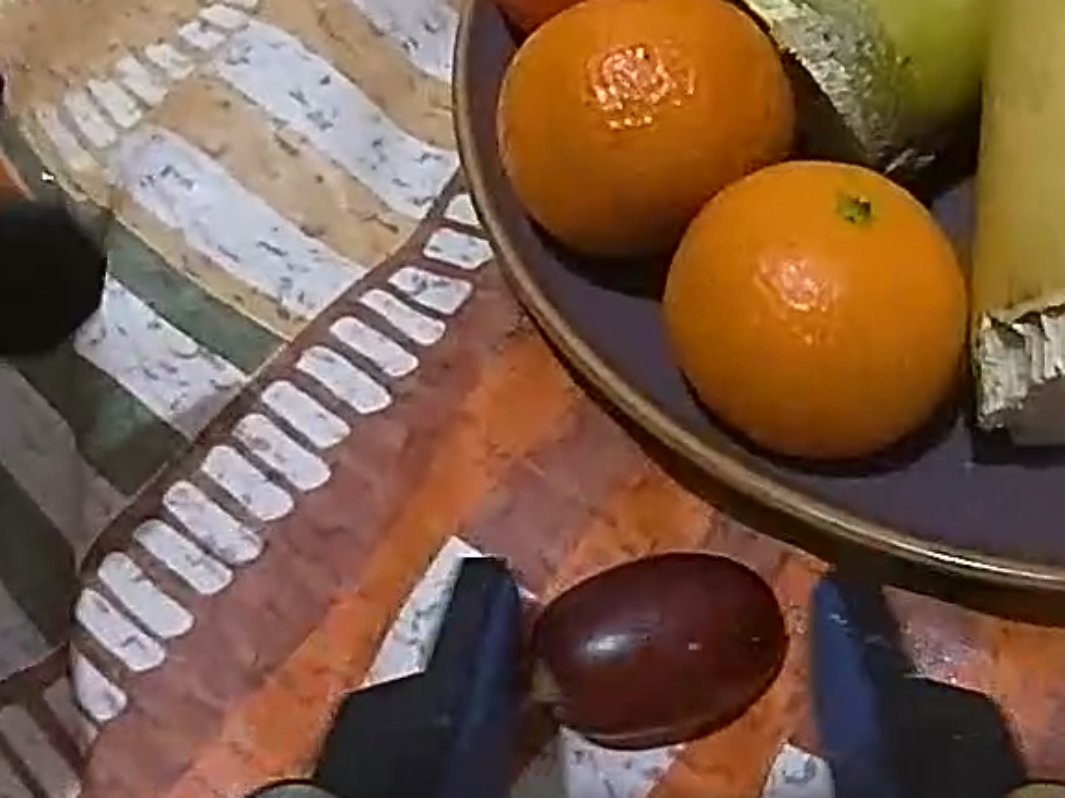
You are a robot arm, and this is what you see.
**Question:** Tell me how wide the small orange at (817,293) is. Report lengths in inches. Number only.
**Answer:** 1.3

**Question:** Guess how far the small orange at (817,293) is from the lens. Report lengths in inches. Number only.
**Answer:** 4.7

